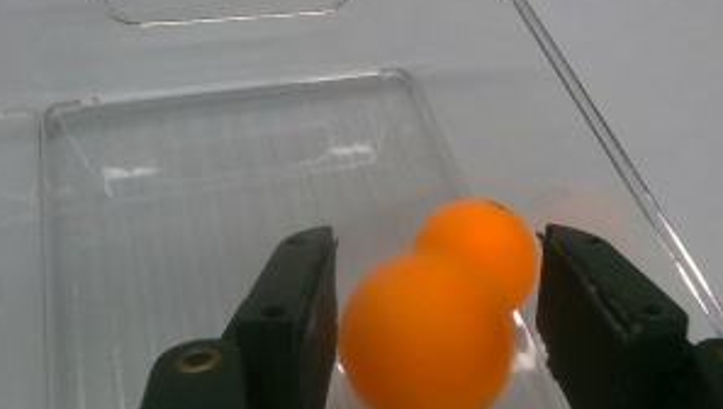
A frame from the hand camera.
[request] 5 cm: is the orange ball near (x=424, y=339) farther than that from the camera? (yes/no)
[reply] yes
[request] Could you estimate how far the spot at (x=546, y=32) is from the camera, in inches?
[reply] around 11.0 in
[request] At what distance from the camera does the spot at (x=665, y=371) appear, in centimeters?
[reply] around 6.8 cm
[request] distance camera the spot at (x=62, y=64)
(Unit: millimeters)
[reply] around 224 mm
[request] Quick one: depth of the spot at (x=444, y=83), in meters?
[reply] around 0.248 m
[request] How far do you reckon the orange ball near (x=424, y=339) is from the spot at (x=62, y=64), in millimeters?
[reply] around 208 mm
